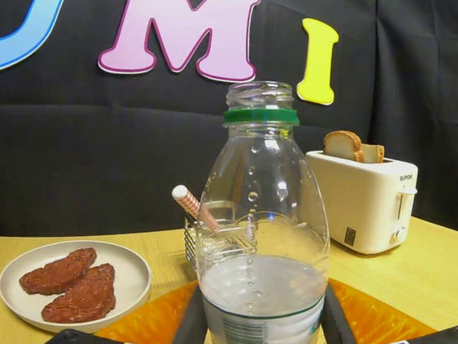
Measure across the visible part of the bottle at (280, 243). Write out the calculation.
Real span ≈ 5.5 cm
Endpoints: (199, 243), (328, 243)
Span in pixels = 328 − 199 = 129 px
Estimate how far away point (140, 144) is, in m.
0.468
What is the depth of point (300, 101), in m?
0.717
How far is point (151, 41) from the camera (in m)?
0.445
